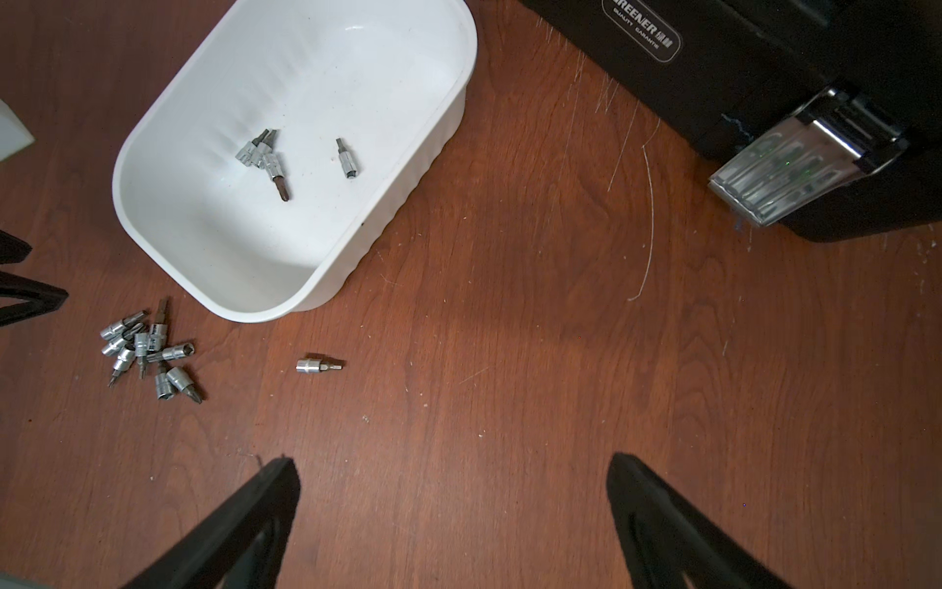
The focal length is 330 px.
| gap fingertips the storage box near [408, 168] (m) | 0.176 |
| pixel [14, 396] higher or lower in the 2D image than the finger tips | higher |
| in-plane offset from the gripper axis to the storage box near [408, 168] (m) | left 0.034; up 0.058 |
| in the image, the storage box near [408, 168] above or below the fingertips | above |
